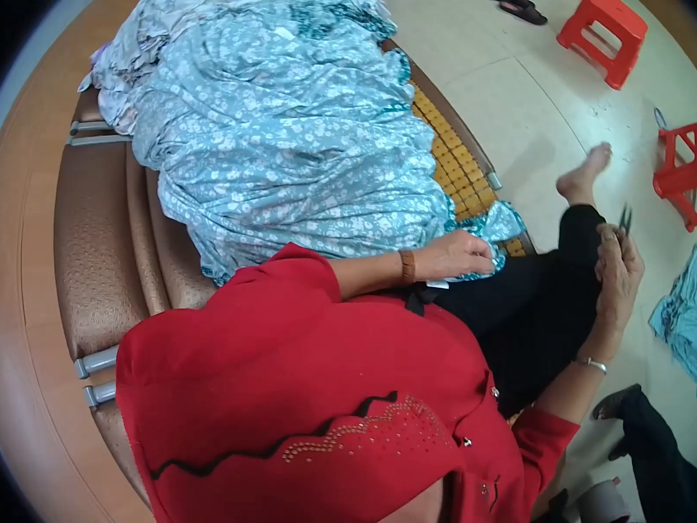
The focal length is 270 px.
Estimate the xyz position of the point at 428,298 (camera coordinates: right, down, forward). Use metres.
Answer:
(0.105, 0.048, 0.340)

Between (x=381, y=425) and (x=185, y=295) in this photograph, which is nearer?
(x=381, y=425)

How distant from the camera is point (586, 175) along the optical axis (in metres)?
0.392

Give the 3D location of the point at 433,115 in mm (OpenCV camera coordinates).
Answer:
(165, -294, 460)

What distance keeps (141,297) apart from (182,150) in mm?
287

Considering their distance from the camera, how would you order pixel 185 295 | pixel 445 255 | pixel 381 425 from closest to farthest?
pixel 381 425 → pixel 445 255 → pixel 185 295

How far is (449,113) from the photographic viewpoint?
0.458 meters

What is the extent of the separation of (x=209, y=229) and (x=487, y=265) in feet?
1.197

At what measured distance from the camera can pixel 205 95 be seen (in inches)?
9.79

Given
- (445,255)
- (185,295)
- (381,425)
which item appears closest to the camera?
(381,425)

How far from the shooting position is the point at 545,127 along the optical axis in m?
0.629

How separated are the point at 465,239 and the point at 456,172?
0.693ft

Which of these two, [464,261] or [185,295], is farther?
[185,295]

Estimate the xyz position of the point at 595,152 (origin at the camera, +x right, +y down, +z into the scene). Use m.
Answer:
(0.556, -0.260, 0.371)

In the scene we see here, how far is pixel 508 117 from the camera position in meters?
0.673

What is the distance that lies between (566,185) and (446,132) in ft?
1.016

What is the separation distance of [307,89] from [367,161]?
5.01 inches

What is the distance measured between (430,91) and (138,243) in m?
0.666

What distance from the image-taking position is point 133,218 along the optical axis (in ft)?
1.347

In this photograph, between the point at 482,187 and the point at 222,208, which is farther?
the point at 482,187

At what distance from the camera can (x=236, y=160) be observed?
29.5cm

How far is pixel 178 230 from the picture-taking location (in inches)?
19.41

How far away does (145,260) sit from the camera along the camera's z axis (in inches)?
16.10
